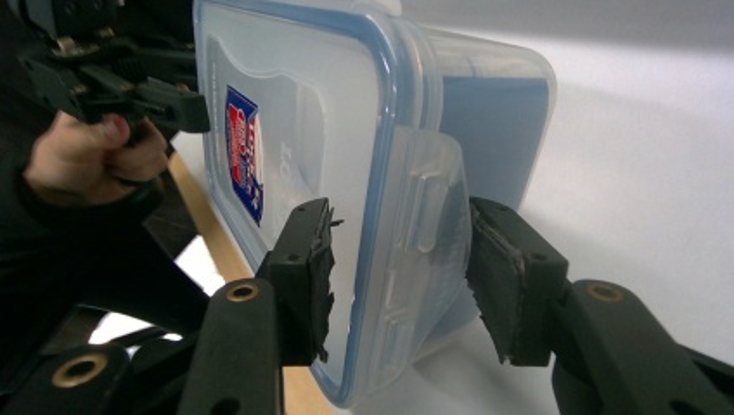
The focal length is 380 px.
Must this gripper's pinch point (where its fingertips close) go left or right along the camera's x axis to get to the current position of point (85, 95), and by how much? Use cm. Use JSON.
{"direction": "left", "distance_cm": 16.9}

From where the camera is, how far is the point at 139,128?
0.275 m

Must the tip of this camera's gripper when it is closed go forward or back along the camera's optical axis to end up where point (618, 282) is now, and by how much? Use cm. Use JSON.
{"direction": "forward", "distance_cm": 2.8}

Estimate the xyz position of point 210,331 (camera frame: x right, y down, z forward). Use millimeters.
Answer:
(-25, 20, 60)

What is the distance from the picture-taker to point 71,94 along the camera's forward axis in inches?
8.42

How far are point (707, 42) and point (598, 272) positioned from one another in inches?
4.63

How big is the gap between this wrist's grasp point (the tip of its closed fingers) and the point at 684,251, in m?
0.108

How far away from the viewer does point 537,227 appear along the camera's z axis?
0.549 feet

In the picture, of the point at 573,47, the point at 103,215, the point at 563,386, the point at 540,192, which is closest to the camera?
the point at 563,386

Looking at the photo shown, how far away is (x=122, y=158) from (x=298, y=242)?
261 mm

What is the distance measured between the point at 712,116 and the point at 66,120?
358mm

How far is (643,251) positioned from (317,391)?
0.159 meters

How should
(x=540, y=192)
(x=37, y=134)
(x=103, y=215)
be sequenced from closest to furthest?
1. (x=540, y=192)
2. (x=103, y=215)
3. (x=37, y=134)

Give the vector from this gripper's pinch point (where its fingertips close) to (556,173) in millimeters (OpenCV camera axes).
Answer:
(80, -24, 62)

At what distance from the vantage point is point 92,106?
0.213 metres

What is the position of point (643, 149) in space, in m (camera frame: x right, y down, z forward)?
(0.118, -0.025, 0.158)

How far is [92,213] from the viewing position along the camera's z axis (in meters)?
0.323

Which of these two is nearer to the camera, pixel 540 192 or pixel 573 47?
pixel 540 192

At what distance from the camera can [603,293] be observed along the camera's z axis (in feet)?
0.229

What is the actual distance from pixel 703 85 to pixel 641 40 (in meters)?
0.041

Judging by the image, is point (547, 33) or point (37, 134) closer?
point (547, 33)

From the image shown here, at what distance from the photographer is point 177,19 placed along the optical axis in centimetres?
106.8

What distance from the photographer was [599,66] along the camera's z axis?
0.190 metres

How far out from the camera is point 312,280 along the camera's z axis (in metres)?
0.074

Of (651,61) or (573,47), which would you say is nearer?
(651,61)

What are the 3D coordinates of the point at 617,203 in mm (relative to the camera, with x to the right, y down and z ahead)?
(104, -2, 154)

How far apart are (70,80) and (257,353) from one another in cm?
24.6
